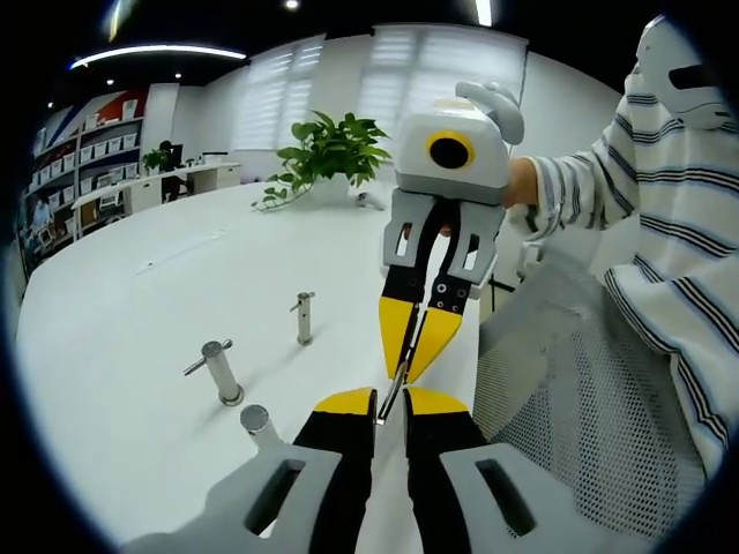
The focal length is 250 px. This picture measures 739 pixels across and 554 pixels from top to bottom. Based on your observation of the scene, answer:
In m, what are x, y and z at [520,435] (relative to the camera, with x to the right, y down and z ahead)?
(0.131, 0.151, 0.179)

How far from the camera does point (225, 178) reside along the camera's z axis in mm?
2402

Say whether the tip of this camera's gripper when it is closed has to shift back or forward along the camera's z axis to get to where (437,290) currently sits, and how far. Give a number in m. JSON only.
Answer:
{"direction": "forward", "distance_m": 0.028}

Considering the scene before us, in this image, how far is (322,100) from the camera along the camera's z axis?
89.30 inches

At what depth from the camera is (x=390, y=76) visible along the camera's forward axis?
193.0 centimetres

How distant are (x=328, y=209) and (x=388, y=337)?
2.482ft

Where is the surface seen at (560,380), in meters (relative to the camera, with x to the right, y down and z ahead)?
(0.179, 0.101, 0.190)

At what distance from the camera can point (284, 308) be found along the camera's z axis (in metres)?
0.311

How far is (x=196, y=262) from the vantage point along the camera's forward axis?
35.7 cm

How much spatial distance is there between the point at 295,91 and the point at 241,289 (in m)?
3.344

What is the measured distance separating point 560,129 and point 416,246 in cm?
253.5

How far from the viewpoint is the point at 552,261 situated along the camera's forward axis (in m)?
0.281

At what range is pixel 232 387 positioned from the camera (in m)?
0.169

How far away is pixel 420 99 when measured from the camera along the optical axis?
1956mm

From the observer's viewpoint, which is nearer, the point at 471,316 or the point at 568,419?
the point at 568,419

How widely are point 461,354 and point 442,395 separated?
0.218 m

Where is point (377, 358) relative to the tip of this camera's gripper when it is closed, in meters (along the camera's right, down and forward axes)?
(-0.014, 0.029, 0.154)

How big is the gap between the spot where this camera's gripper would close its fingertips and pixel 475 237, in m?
0.112

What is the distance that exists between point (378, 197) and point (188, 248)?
0.718m

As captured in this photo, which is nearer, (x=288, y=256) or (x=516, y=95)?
(x=288, y=256)

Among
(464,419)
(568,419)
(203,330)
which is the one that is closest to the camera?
(464,419)

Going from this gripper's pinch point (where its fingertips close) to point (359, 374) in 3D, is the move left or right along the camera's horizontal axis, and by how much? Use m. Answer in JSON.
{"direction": "left", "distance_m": 0.032}

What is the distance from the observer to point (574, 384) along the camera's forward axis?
169 millimetres

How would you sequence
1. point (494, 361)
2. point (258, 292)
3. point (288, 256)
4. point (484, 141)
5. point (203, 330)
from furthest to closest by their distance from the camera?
point (288, 256) > point (258, 292) > point (494, 361) > point (203, 330) > point (484, 141)

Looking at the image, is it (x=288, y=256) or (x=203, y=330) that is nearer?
(x=203, y=330)

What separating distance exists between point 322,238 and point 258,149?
3371mm

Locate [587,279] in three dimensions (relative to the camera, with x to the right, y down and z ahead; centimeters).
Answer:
(24.0, -0.2, 22.0)
